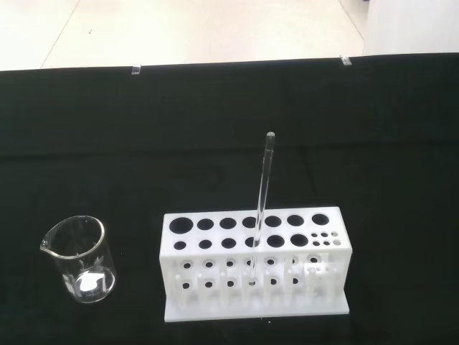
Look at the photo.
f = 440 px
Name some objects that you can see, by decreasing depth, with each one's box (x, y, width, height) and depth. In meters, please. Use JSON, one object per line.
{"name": "glass beaker", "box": [40, 216, 76, 87], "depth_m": 0.567}
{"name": "white test tube rack", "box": [160, 207, 192, 115], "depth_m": 0.531}
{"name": "glass stirring rod", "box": [249, 132, 26, 154], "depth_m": 0.434}

